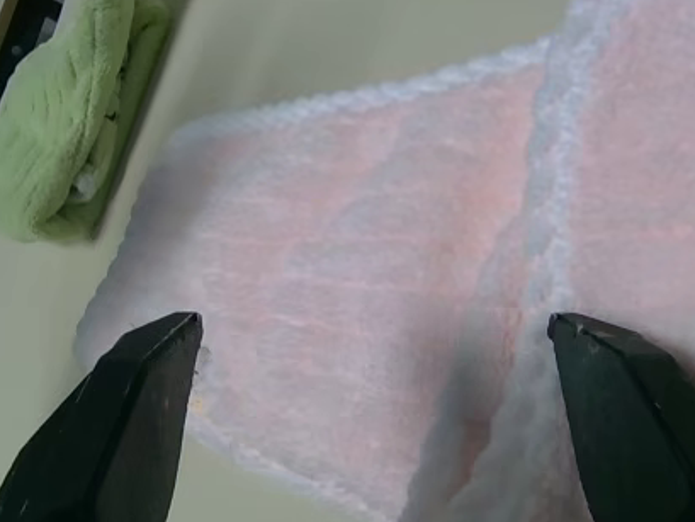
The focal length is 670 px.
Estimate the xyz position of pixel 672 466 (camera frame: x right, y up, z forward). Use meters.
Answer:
(0.040, -0.026, 0.084)

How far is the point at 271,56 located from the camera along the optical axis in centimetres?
29.7

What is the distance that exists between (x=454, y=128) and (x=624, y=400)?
10.3 centimetres

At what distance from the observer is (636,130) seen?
0.450 feet

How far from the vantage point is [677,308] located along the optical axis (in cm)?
11.7

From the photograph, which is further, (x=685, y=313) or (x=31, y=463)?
(x=685, y=313)

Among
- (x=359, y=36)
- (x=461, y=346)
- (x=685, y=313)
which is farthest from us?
(x=359, y=36)

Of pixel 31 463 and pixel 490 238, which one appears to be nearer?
pixel 31 463

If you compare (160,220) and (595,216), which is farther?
(160,220)

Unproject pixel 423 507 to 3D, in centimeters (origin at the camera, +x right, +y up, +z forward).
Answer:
(1.7, -5.5, 14.8)

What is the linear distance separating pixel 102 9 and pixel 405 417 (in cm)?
30.9

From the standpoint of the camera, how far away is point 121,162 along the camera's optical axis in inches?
15.37

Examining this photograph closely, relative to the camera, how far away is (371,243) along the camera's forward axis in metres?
0.189

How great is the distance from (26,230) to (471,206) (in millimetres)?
303

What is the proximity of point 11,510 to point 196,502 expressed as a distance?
0.164 meters

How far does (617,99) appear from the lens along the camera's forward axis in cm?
14.3

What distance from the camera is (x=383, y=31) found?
0.781ft

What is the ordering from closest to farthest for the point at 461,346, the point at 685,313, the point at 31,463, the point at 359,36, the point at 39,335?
the point at 31,463 < the point at 685,313 < the point at 461,346 < the point at 359,36 < the point at 39,335

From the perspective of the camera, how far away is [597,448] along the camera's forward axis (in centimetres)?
10.5

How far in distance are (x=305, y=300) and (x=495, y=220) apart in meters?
0.066

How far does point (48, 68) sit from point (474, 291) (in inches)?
14.79

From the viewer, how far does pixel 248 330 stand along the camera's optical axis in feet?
0.721

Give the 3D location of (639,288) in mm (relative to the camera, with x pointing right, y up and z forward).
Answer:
(53, -5, 125)
